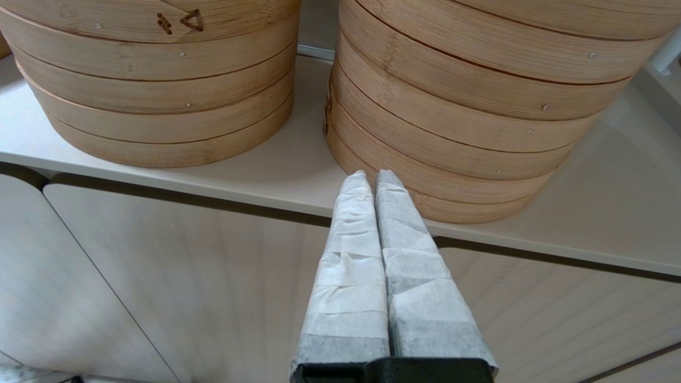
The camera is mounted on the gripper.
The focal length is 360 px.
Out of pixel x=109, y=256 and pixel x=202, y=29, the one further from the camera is pixel x=109, y=256.
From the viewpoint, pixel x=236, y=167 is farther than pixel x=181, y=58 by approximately 10.2 cm.
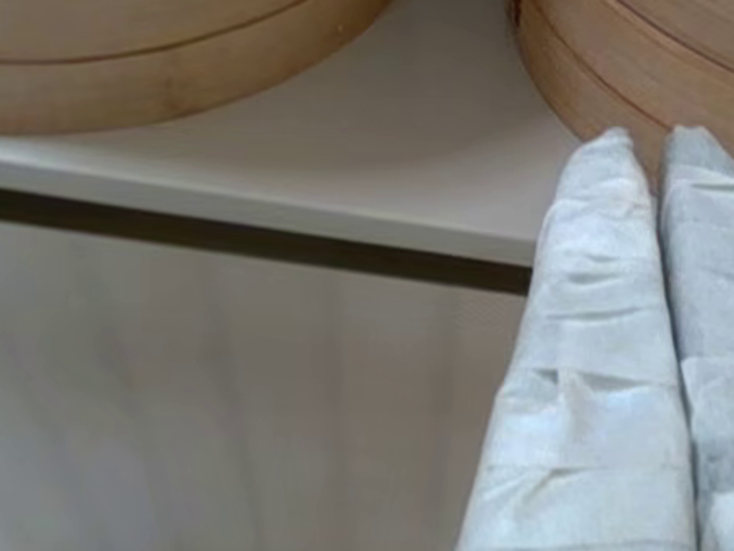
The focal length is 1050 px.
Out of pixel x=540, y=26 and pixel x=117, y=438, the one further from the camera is pixel x=117, y=438.
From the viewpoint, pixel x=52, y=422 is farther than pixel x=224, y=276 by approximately 12.4 cm.
